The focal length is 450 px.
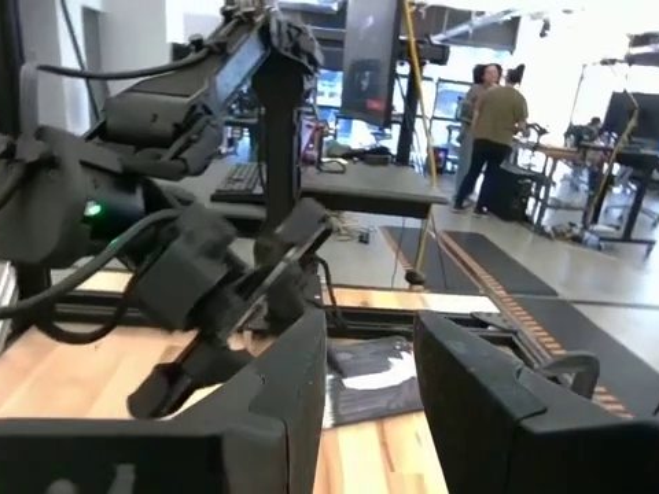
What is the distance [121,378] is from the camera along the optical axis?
0.539 metres

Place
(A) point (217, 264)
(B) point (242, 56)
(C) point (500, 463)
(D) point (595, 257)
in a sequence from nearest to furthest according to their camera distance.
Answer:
(C) point (500, 463) → (A) point (217, 264) → (B) point (242, 56) → (D) point (595, 257)

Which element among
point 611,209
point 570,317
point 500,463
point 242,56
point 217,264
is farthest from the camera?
point 611,209

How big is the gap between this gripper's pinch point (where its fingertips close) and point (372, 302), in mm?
684

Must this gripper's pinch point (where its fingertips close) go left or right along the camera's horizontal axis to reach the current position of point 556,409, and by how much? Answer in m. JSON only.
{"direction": "right", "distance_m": 0.020}

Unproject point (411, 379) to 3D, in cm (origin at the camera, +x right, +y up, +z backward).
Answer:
(10.8, -17.5, -58.4)

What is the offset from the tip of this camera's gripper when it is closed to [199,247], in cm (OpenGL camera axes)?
(-9.6, 1.9, -18.3)

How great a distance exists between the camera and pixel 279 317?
66.4 cm

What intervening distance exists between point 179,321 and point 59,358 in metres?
0.383

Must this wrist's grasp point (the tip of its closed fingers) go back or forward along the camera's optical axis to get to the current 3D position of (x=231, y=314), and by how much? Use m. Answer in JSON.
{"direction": "forward", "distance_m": 0.189}

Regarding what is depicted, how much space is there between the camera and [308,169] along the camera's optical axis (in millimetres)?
1191

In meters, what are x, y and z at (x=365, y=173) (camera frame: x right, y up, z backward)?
(0.100, 0.202, -1.226)

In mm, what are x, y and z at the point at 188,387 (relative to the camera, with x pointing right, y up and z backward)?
(-93, -93, -292)

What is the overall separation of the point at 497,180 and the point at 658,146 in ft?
4.485

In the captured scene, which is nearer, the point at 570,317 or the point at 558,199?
the point at 570,317

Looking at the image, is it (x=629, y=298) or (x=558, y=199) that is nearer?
(x=629, y=298)

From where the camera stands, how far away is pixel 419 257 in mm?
1339

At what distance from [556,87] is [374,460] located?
5144mm

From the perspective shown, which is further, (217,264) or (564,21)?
(564,21)

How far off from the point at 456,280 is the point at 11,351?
8.982 ft

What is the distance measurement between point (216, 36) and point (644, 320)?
3.160m

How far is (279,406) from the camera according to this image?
2.42 inches

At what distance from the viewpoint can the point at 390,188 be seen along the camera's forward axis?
3.580 ft

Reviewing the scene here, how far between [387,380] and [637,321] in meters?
2.791

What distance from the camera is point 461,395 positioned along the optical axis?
0.266 ft

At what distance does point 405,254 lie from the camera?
10.863 ft

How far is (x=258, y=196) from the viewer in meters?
1.086
